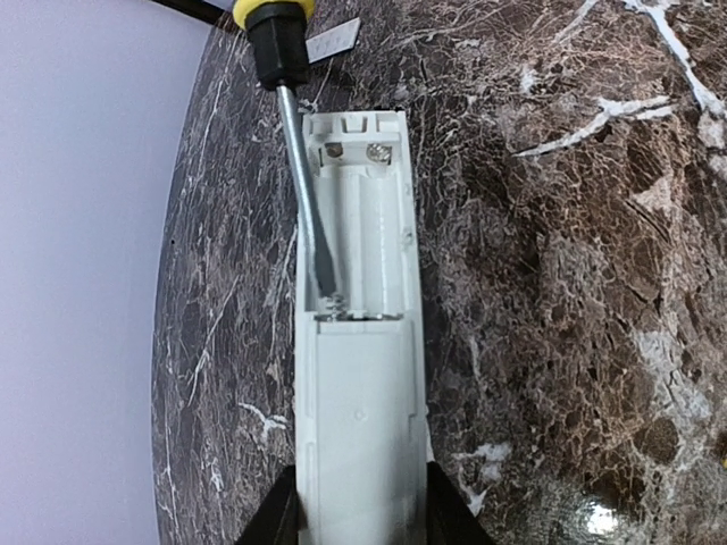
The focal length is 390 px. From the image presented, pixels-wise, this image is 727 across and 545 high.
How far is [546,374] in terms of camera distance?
131mm

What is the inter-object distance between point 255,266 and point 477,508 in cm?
23.4

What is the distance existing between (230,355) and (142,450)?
1.140ft

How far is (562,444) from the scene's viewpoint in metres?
0.120

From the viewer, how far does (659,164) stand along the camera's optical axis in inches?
4.20

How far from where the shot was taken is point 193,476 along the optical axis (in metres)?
0.354

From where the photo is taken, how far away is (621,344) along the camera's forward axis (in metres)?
0.112

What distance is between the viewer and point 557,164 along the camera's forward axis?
5.44 inches

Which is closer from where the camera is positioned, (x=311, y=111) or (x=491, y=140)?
(x=491, y=140)

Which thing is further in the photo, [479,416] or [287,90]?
[479,416]

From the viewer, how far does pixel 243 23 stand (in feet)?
0.249

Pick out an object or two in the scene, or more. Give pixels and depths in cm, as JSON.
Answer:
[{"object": "white remote control", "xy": [362, 397], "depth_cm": 8.2}]

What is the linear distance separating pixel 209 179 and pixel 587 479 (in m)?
0.436

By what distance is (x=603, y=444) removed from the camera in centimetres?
10.9

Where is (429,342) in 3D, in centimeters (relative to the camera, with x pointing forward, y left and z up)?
(17.3, -3.4, -3.1)

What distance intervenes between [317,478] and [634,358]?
10.9 centimetres

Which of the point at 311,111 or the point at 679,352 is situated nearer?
the point at 679,352

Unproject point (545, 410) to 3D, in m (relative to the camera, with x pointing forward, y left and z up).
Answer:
(0.129, -0.072, -0.051)
